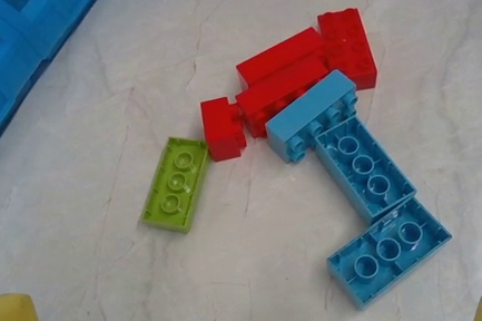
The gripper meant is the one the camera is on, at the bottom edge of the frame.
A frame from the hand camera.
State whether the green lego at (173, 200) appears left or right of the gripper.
From what I can see, left.

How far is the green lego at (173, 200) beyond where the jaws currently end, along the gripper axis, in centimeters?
17.9 cm along the approach axis.

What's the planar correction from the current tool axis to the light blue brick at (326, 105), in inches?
Move the gripper 1.9 in right and 1.0 in down.

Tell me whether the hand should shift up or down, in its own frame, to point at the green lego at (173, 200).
In the gripper's frame, the vertical direction toward the green lego at (173, 200) is down.

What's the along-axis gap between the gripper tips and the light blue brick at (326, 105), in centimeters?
The light blue brick at (326, 105): 19.9 cm.

